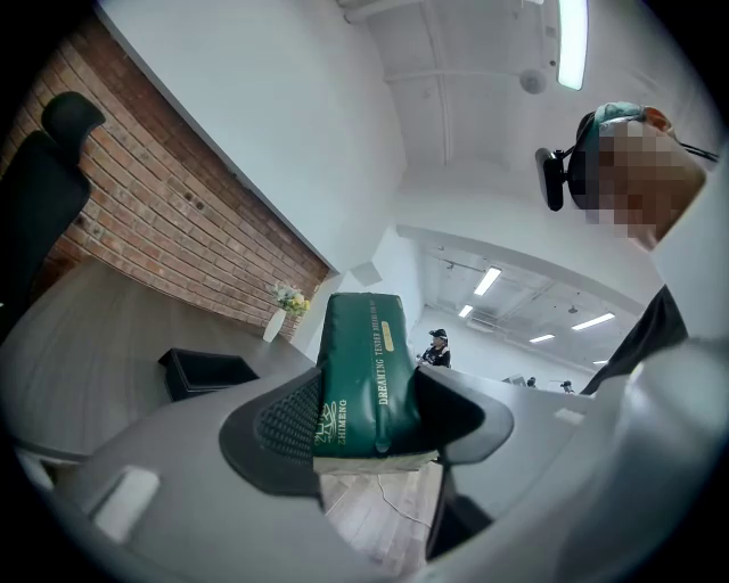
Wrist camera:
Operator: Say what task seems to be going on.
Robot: A gripper is holding a green tissue packet, apparently to move it.
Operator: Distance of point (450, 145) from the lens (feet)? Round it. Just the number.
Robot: 5
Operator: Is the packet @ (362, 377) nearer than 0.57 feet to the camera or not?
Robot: Yes
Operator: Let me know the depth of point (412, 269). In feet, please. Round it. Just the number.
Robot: 11
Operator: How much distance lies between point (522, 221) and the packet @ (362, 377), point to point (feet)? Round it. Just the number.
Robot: 6
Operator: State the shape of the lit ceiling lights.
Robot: Long, narrow rectangles
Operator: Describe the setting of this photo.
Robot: A white indoor room with a brick wall
